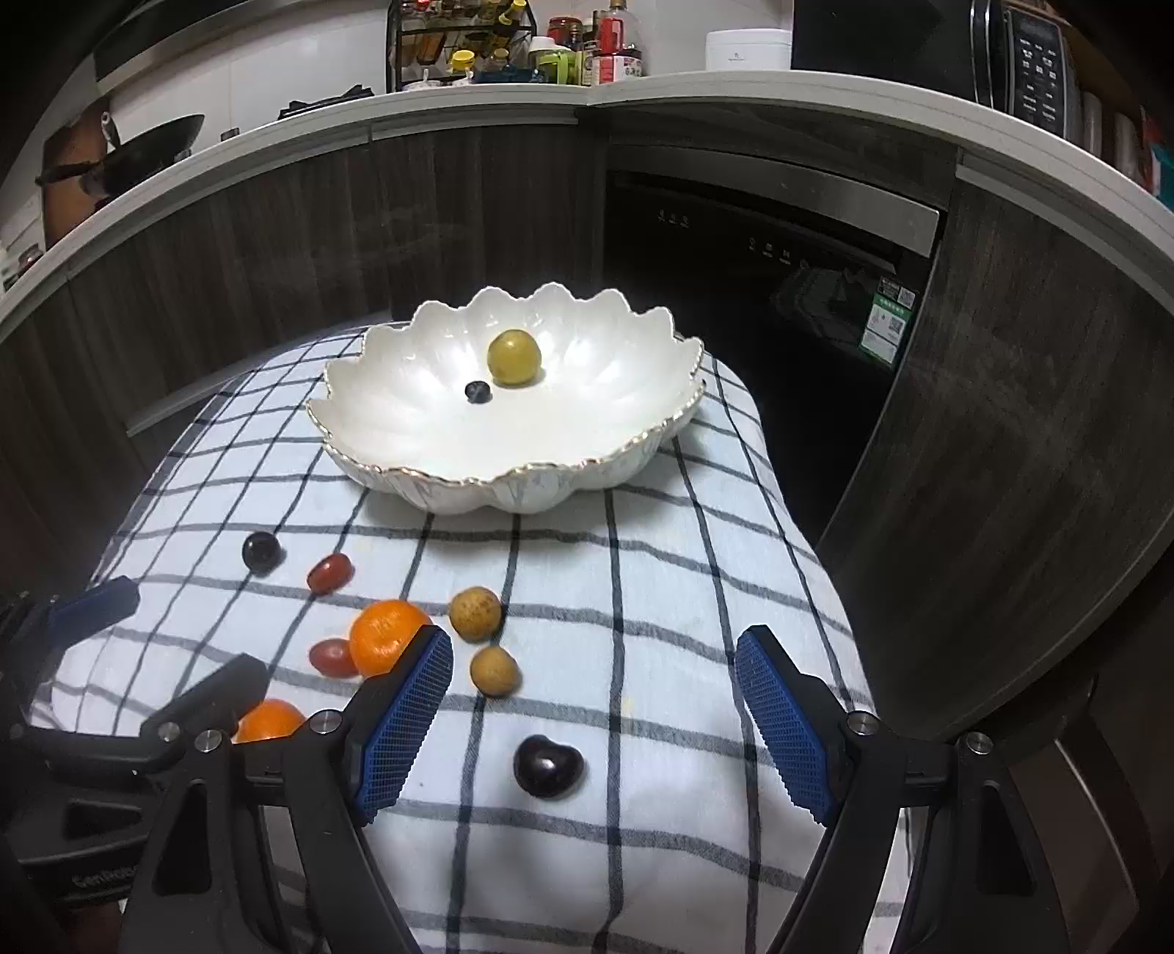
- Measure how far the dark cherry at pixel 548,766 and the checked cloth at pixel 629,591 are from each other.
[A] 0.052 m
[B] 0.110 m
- [B] 0.110 m
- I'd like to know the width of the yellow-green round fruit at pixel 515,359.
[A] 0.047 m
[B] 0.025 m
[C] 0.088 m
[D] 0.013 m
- [A] 0.047 m
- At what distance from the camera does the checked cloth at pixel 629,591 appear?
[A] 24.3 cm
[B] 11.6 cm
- [A] 24.3 cm
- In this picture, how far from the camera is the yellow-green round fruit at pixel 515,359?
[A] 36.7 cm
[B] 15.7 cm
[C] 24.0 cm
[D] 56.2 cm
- [A] 36.7 cm
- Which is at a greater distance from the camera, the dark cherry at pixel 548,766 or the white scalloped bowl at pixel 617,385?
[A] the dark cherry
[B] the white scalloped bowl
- [B] the white scalloped bowl
